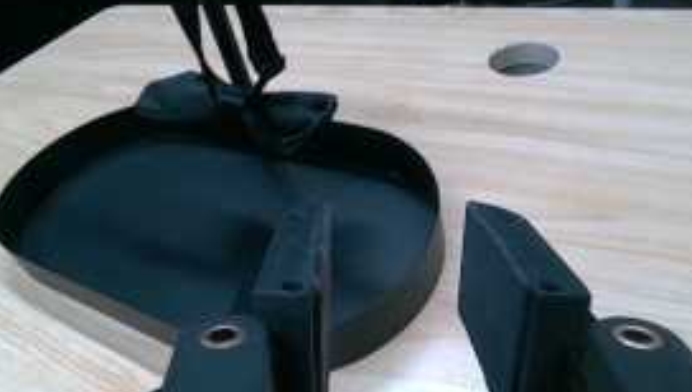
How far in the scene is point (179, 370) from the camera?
0.208 feet

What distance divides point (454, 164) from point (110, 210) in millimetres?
225

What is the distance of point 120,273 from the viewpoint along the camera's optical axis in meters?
0.317

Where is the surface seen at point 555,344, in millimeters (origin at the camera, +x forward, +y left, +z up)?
(73, -28, -20)

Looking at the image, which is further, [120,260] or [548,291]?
[120,260]

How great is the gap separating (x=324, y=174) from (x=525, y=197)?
0.397 ft

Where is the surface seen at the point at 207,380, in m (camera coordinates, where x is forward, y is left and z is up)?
(0.061, 0.016, -0.021)

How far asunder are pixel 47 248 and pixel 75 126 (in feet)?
0.546

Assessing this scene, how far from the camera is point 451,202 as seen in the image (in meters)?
0.307

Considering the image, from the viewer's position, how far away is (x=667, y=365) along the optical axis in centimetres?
6.2

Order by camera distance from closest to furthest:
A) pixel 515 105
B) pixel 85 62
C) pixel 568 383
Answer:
pixel 568 383
pixel 515 105
pixel 85 62

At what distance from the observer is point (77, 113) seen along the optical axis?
49.7 cm

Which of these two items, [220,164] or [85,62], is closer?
[220,164]

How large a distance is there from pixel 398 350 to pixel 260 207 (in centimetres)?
13.5

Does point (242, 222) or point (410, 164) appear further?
point (242, 222)

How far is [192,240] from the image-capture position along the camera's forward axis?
326 millimetres

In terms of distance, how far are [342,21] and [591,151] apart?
0.291 meters

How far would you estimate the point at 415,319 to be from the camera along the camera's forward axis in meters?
0.252

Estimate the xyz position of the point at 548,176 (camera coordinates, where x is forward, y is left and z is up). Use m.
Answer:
(0.305, -0.112, 0.010)

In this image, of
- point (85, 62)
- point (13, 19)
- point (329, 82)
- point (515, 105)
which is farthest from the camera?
point (13, 19)

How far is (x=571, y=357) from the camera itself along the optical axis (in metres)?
0.072

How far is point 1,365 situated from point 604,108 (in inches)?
14.66

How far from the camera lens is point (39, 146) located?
0.465m
